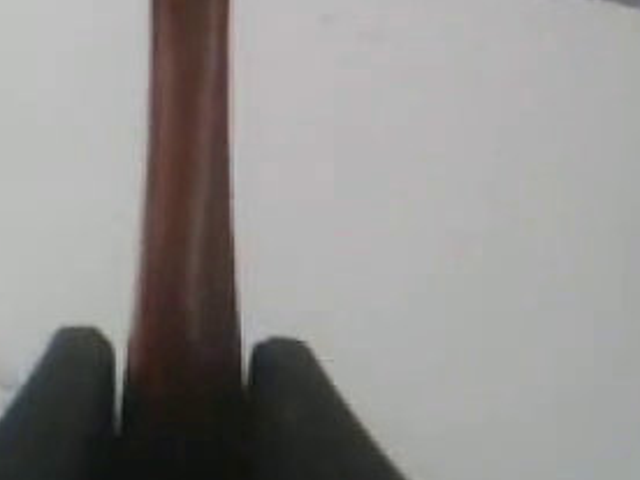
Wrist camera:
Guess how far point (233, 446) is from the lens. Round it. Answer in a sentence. Point (233, 446) appears at a camera distance of 11 cm.
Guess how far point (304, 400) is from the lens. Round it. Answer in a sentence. Point (304, 400) appears at a camera distance of 10 cm.
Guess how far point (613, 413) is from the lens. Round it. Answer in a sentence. Point (613, 413) appears at a camera distance of 48 cm.
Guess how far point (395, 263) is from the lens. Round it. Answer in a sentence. Point (395, 263) appears at a camera distance of 51 cm.
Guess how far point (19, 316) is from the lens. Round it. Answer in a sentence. Point (19, 316) appears at a camera distance of 48 cm.
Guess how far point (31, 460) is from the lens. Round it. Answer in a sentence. Point (31, 460) appears at a camera distance of 8 cm.
